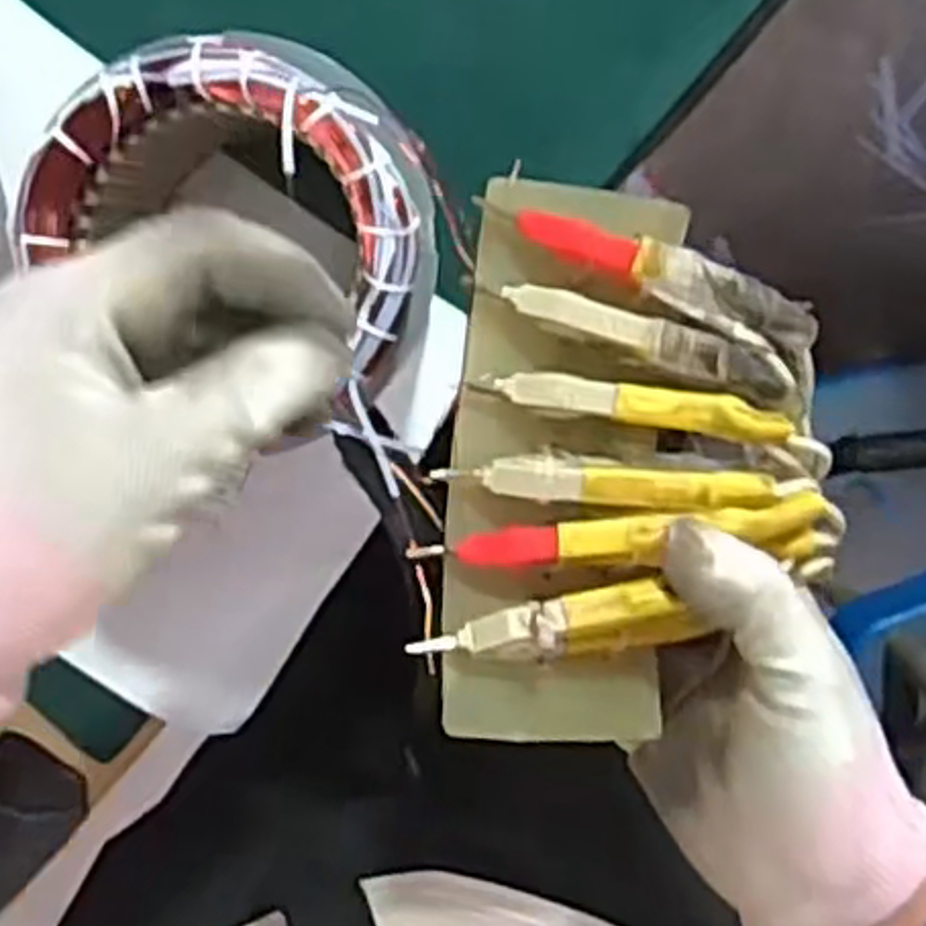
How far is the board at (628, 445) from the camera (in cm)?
38.6
